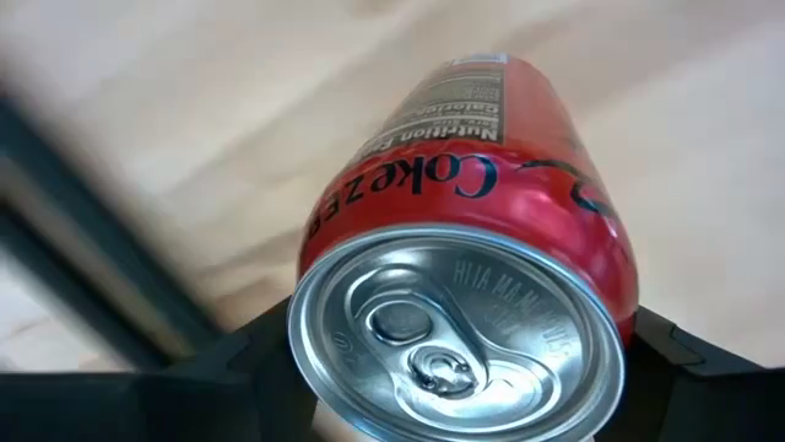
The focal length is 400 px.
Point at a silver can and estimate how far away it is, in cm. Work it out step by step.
Position in the image: (456, 341)
Endpoints: (289, 331), (617, 334)
Apparent size = sqrt((617 - 289)^2 + (334 - 331)^2) = 328 px
True size ≈ 5.5 cm
Distance from the camera = focal length * true size / apparent size = 400 * 5.5 / 328 = 6.7 cm
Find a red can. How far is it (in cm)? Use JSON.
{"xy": [475, 161], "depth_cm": 6.4}
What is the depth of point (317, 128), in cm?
21.7
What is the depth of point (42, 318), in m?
0.294
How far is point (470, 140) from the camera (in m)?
0.068
